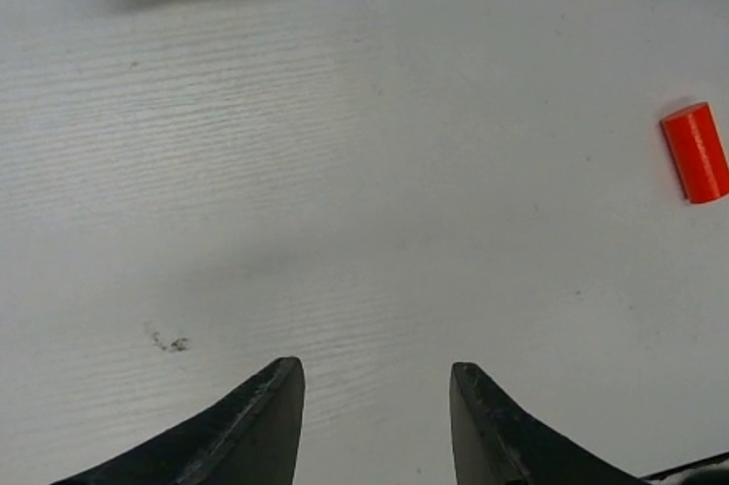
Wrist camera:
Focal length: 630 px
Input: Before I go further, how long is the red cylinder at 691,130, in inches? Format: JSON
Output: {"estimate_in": 2.0}
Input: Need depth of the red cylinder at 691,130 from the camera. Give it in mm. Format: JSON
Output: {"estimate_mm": 332}
